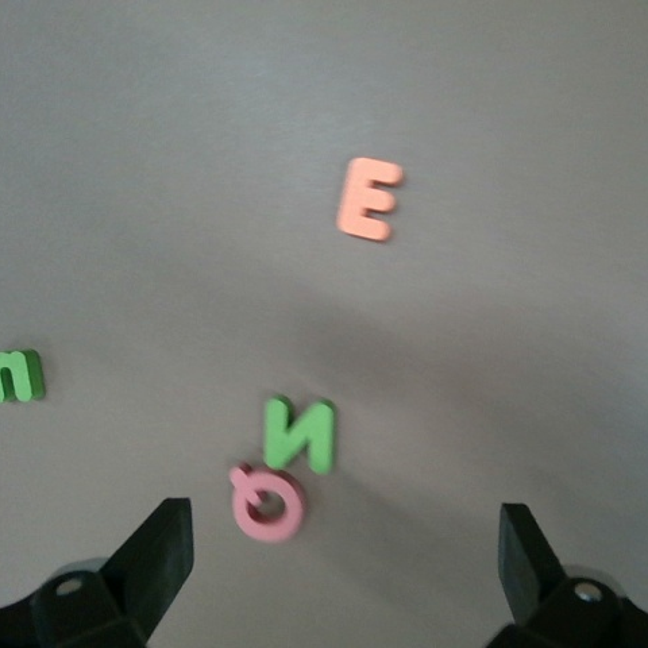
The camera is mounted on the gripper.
Question: If the picture were mirrored vertically, on which side of the small green letter at pixel (11, 371) would the pink letter at pixel (254, 482) show up, right or left?
Answer: right

Question: Reading this photo right to left, which comes first, the pink letter at pixel (254, 482) or the small green letter at pixel (11, 371)?
Answer: the pink letter

Question: After applying np.flipud to the image, which would appear lower, the small green letter at pixel (11, 371) or the pink letter at pixel (254, 482)?
Answer: the small green letter

Question: Cutting away the image from the top down, is the small green letter at pixel (11, 371) gone before the pink letter at pixel (254, 482)?
Answer: yes

